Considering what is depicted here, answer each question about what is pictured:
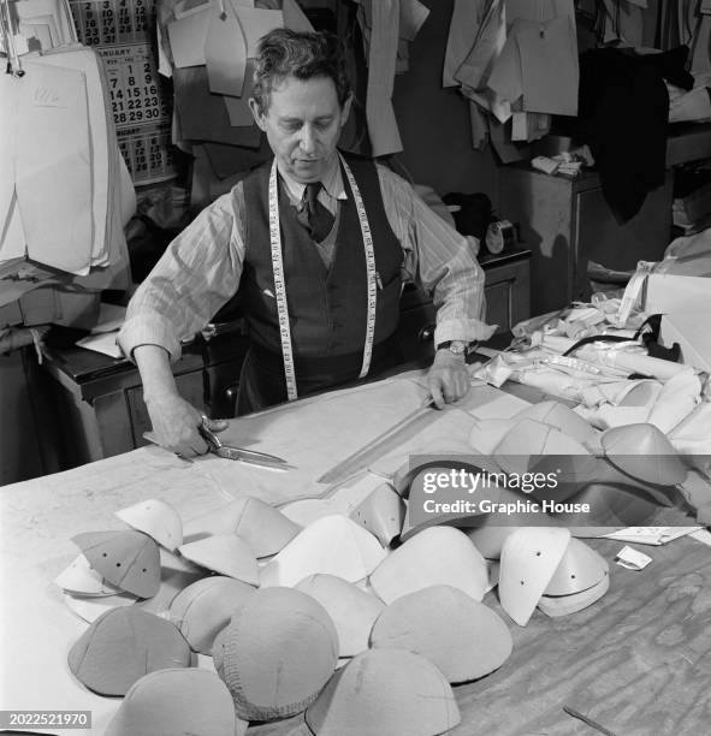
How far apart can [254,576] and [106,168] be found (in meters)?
1.72

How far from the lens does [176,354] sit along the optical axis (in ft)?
6.66

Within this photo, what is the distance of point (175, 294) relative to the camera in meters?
2.12

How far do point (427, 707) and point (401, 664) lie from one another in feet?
0.21

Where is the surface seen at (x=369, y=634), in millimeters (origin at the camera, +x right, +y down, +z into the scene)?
(20, 371, 1311)

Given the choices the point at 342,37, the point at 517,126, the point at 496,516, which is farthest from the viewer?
the point at 517,126

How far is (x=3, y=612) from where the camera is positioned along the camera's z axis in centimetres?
144

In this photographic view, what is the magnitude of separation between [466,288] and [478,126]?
2028mm

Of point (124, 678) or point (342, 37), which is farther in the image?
point (342, 37)

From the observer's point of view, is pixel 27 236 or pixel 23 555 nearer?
pixel 23 555

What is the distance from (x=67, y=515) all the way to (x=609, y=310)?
141cm

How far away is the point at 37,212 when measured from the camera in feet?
8.82

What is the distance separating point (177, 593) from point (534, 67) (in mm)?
3117

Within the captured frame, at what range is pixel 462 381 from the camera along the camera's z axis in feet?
6.82

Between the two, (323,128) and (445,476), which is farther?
(323,128)

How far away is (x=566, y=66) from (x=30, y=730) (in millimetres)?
3533

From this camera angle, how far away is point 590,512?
1570 millimetres

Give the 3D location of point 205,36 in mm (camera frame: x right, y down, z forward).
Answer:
(-475, -1046, 2969)

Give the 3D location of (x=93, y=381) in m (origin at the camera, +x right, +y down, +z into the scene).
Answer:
(-0.74, 0.04, 2.65)

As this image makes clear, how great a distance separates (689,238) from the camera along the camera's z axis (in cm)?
271

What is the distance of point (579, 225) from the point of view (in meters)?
4.16

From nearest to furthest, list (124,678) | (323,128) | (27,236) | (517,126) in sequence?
(124,678) < (323,128) < (27,236) < (517,126)

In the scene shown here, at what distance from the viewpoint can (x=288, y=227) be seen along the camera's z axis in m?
2.26
